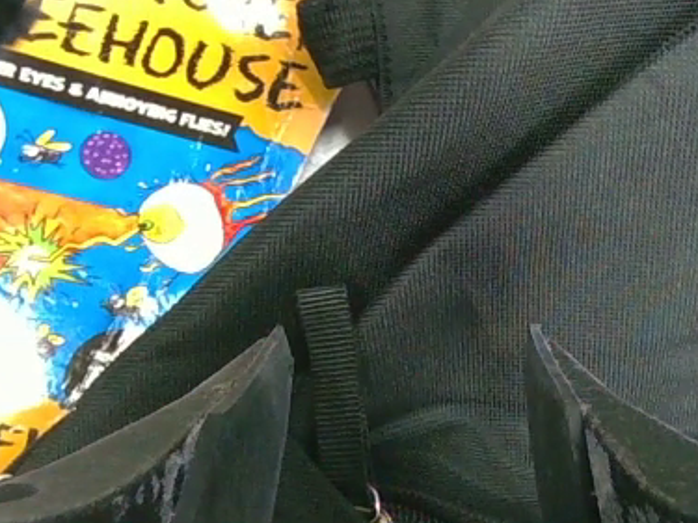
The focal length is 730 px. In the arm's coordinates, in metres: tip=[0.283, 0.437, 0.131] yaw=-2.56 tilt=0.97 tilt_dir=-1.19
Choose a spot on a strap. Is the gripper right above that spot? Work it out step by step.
Strap: at (324, 309)
Going straight down, the gripper lands at: (396, 351)
Offset right in the picture ≈ -0.016 m
Offset up in the picture ≈ 0.009 m
Picture right, in the arm's axes = (cos(yaw), sin(yaw)) = (cos(-2.56), sin(-2.56)) = (-0.836, -0.549)
Picture up, in the arm's axes = (-sin(yaw), cos(yaw)) = (0.549, -0.836)
Move = offset right × picture right + offset up × picture up = -0.016 × (-0.836, -0.549) + 0.009 × (0.549, -0.836) = (0.018, 0.001) m
Goal = tip + move = (0.283, 0.437) + (0.018, 0.001) = (0.301, 0.438) m
Length of the move = √(0.018² + 0.001²) = 0.018 m
Lined up (within 0.02 m)? 0.018 < 0.02, so yes
